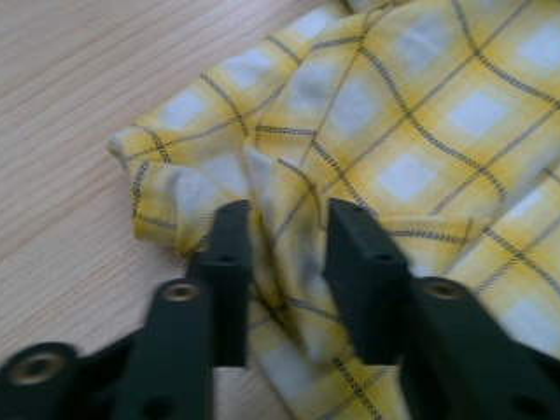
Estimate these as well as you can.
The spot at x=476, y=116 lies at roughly 5 in from the camera.
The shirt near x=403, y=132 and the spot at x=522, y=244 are 2 in apart.
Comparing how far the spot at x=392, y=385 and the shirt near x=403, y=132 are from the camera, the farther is the shirt near x=403, y=132.
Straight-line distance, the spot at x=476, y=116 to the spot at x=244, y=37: 4 in.
